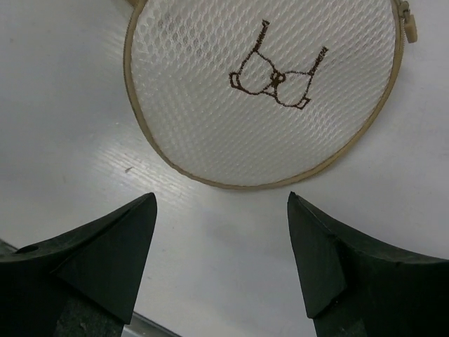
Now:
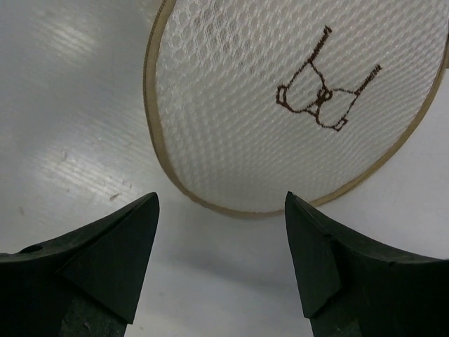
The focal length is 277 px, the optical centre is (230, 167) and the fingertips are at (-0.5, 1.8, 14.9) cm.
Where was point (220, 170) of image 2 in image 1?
[202, 147]
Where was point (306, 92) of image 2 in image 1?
[259, 76]
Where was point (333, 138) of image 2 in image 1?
[297, 116]
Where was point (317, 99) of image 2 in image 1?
[271, 81]
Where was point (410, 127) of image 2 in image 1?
[380, 102]
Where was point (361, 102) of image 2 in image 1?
[318, 81]
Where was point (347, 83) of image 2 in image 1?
[297, 66]
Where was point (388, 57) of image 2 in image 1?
[331, 39]
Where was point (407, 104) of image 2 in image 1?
[371, 80]
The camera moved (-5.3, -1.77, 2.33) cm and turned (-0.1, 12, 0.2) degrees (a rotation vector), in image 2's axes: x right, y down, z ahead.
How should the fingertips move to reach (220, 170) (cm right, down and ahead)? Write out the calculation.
In image 1: (202, 147)
Lens distortion: small
Without the rotation = (202, 147) rotated by (0.1, -12, -0.2) degrees = (141, 146)
Shift in x = 141 - 220 = -79 px
Pixels from centre = 141 - 230 = -89 px
Depth = (focal length * move right - pixels from centre * move ahead) / shift = (277 * (-5.3) - (-89) * 2.33) / (-79) = (-1468.1 - (-207.37)) / (-79) = -1260.73 / (-79) = 16.0 cm
Right of the camera = (x - centre x) * depth / focal length = (220 - 230) * 16.0 / 277 = -0.6 cm
Down from the camera = (y - centre y) * depth / focal length = (170 - 167) * 16.0 / 277 = 0.2 cm
From the fingertips = (right, down, depth) - fingertips = (-0.6, 0.2, 16.0) - (-0.5, 1.8, 14.9) = (-0.1, -1.6, 1.1) cm
If I closed now, would that point be between the fingertips? no
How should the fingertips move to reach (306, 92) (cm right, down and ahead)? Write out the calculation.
In image 1: (259, 76)
Lens distortion: small
Without the rotation = (259, 76) rotated by (0.1, -12, -0.2) degrees = (200, 75)
Shift in x = 200 - 306 = -106 px
Pixels from centre = 200 - 230 = -30 px
Depth = (focal length * move right - pixels from centre * move ahead) / shift = (277 * (-5.3) - (-30) * 2.33) / (-106) = (-1468.1 - (-69.9)) / (-106) = -1398.2 / (-106) = 13.2 cm
Right of the camera = (x - centre x) * depth / focal length = (306 - 230) * 13.2 / 277 = 3.6 cm
Down from the camera = (y - centre y) * depth / focal length = (92 - 167) * 13.2 / 277 = -3.6 cm
From the fingertips = (right, down, depth) - fingertips = (3.6, -3.6, 13.2) - (-0.5, 1.8, 14.9) = (4.1, -5.4, -1.7) cm
If I closed now, would that point be between the fingertips? no
